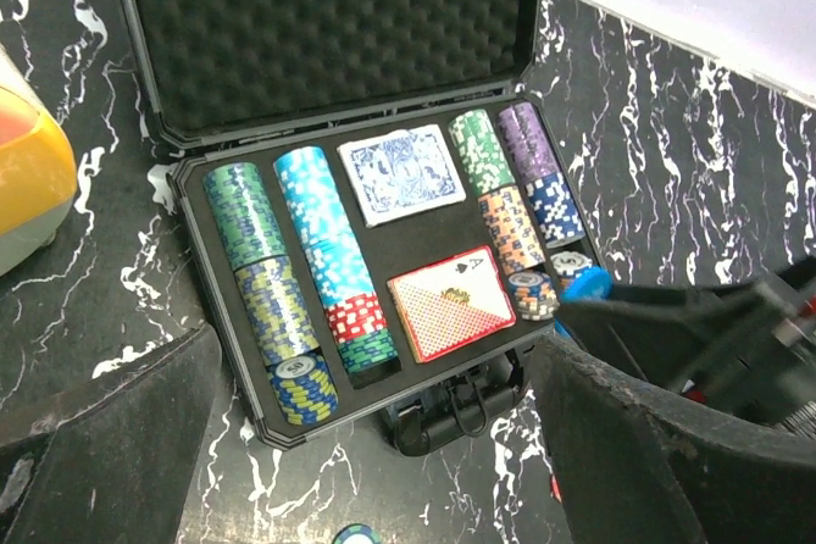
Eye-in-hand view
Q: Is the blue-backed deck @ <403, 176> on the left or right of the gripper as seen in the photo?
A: Right, I think.
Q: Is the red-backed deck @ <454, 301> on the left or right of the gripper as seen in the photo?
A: Right, I think.
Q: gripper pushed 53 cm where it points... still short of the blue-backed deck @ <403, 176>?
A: nope
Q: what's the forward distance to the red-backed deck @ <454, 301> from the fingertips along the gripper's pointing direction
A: 16.2 cm forward.
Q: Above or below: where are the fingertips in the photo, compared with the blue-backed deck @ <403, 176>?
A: In the photo, the fingertips are below the blue-backed deck @ <403, 176>.
